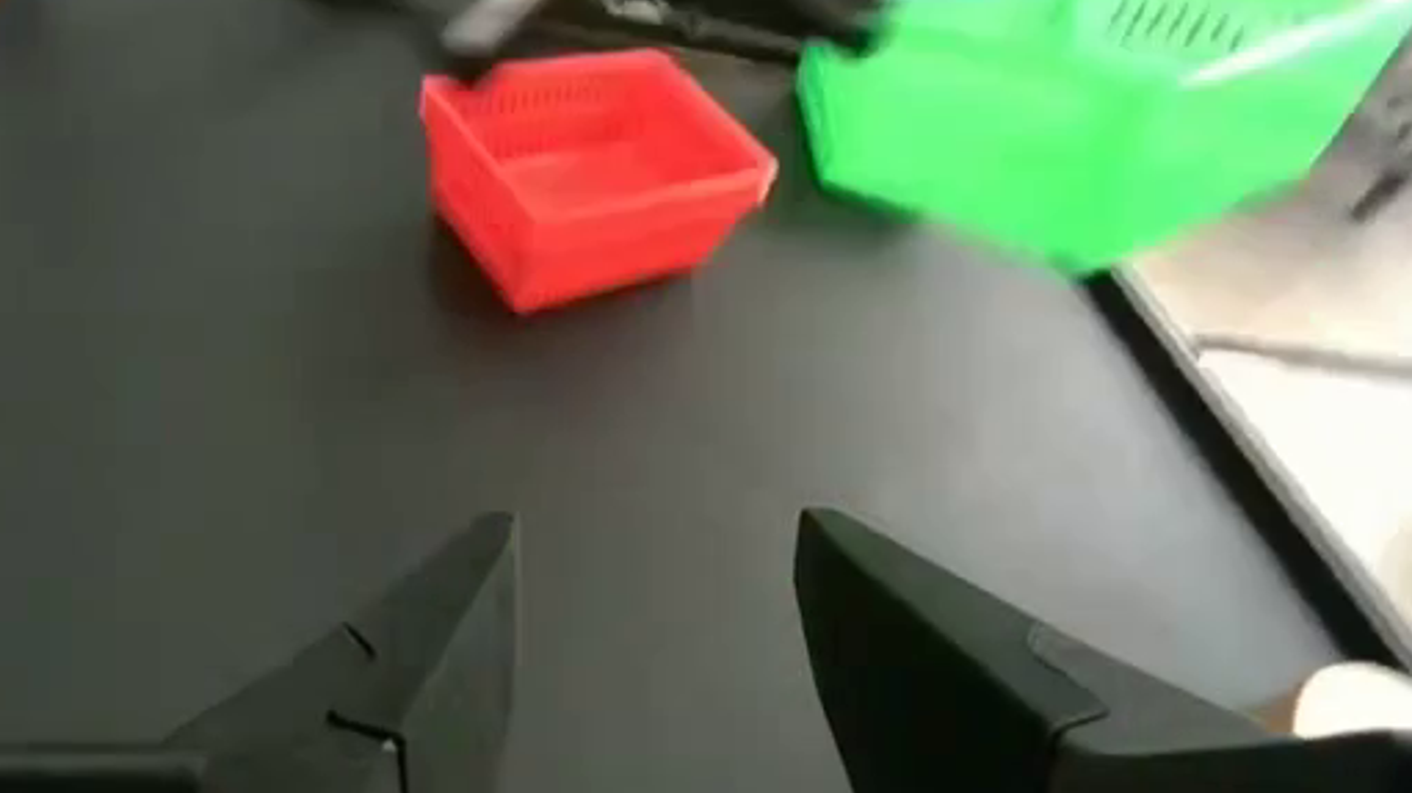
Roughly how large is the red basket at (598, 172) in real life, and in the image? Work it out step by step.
Actual span ≈ 16.6 cm
Opposite edges: (438, 202), (759, 145)
Apparent span = √((759 − 438)² + (202 − 145)²) = 326 px
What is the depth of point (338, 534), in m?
0.34
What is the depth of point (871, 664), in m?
0.09
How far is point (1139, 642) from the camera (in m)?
0.42
